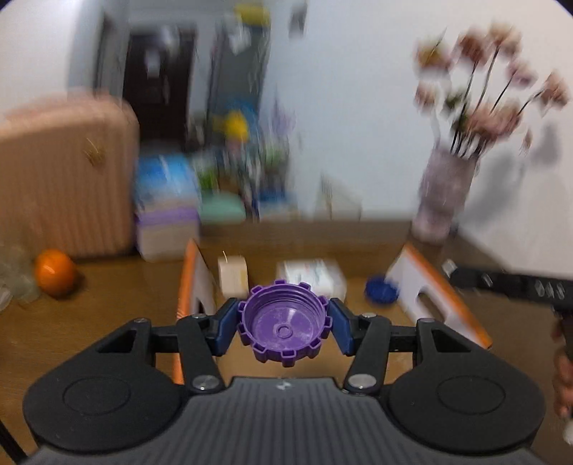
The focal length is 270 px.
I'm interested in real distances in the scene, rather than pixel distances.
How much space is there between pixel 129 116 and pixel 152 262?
9.10 inches

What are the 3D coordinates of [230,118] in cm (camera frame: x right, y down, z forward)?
(-54.8, -119.7, 243.2)

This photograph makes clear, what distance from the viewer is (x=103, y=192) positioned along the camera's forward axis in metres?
0.306

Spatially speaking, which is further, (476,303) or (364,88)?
(364,88)

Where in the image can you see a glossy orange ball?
[54, 272]

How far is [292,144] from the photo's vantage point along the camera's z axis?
1.947 meters

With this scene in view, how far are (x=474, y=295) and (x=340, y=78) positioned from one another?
4.391ft

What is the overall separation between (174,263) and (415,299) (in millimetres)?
378

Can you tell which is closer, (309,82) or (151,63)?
(309,82)

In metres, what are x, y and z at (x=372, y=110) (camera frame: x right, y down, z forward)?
(0.402, -0.597, 1.098)

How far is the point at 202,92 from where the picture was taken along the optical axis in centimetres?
374.8

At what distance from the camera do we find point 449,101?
0.408 meters

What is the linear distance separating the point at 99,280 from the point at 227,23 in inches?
115.51

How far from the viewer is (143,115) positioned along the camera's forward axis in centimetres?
358.8

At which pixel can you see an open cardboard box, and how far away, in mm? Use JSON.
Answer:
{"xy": [439, 286], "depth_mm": 332}

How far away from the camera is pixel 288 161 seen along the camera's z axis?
203.0cm

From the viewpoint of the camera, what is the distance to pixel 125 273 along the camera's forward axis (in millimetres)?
353

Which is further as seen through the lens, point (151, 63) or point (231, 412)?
point (151, 63)

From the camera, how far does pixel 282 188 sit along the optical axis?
212.3cm
